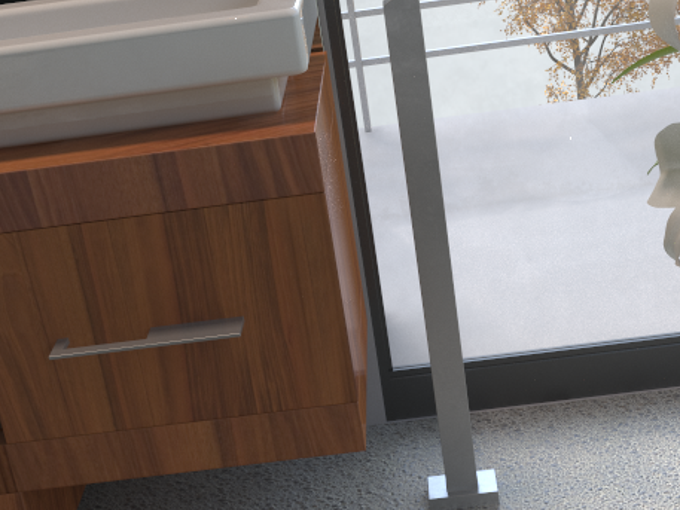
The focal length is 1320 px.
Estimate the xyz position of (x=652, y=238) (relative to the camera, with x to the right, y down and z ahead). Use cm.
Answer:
(171, -9, 716)

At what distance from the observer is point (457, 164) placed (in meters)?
7.57

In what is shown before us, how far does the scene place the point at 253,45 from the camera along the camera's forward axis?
1735 mm

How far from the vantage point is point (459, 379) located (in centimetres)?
205

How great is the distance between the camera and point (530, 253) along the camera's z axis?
6.99 m

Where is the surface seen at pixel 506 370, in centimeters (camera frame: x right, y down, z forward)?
(30, 21, 238)

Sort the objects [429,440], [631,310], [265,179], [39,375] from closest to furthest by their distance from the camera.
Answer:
[265,179] → [39,375] → [429,440] → [631,310]

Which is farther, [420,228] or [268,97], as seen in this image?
[420,228]

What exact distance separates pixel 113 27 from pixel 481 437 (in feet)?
3.27

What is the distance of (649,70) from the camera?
14.8 ft

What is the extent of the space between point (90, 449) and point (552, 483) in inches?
29.8

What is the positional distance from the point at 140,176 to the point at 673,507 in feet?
3.19

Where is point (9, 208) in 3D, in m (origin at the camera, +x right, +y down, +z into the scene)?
(-0.44, -0.06, 1.76)

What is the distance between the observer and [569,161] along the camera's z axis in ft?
24.9

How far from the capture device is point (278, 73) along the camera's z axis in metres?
1.75

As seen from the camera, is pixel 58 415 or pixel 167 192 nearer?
pixel 167 192

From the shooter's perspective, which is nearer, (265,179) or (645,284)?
(265,179)

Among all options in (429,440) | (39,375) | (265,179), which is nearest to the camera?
(265,179)

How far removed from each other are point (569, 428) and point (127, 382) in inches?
33.0

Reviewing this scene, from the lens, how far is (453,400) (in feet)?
6.78

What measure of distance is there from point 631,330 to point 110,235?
17.2 ft

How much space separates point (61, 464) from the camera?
1.91 m

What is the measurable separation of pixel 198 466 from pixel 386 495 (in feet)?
1.35
